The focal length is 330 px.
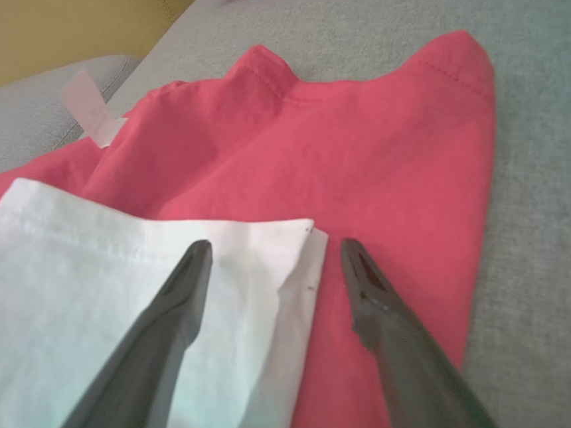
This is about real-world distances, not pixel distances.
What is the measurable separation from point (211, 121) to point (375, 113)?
0.080 meters

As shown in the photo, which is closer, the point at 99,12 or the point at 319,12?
the point at 319,12

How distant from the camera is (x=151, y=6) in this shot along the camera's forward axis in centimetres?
52.9

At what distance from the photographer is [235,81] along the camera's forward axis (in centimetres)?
16.4

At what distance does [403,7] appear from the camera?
19.7 cm

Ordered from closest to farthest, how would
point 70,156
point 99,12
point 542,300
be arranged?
point 542,300 → point 70,156 → point 99,12

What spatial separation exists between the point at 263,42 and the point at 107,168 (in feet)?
0.501

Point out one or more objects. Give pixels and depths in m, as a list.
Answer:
- sleeve (81, 269): 0.112 m

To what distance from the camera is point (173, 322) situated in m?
0.073

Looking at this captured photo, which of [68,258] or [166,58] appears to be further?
[166,58]

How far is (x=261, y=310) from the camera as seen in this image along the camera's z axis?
9.6cm

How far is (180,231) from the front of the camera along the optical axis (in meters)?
0.120

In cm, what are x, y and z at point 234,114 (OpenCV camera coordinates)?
(-2.6, -5.0, 16.3)

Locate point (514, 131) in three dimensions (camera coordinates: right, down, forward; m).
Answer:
(0.087, -0.031, 0.124)

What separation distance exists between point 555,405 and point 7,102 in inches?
31.92

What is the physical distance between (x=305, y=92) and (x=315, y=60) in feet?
0.131

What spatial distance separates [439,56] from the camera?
0.122 m

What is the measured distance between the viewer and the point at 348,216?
116 millimetres
